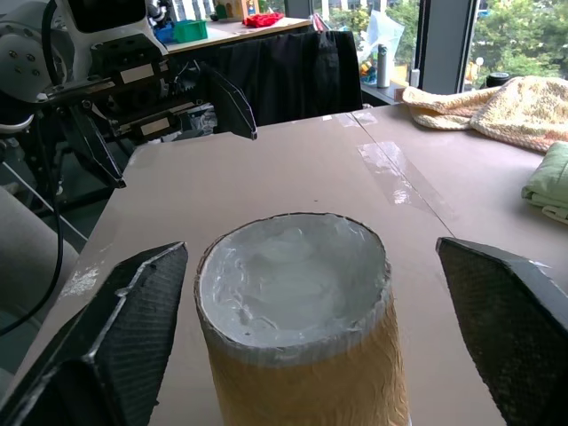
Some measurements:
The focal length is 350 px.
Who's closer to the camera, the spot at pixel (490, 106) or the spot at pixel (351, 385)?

the spot at pixel (351, 385)

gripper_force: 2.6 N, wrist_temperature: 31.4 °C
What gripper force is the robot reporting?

2.6 N

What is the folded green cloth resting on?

The table

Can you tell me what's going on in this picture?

A brown cylindrical object with a grey top stands on a table between two dark gripper fingers, with another robot arm at the upper left and windows behind.

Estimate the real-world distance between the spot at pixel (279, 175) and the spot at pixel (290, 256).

around 38.8 cm

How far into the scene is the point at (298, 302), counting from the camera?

around 9.0 cm

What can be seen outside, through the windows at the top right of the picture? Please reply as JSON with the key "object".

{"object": "green trees or bushes"}

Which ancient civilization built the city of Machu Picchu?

The Inca built Machu Picchu.

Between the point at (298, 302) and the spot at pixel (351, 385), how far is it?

around 2.7 cm

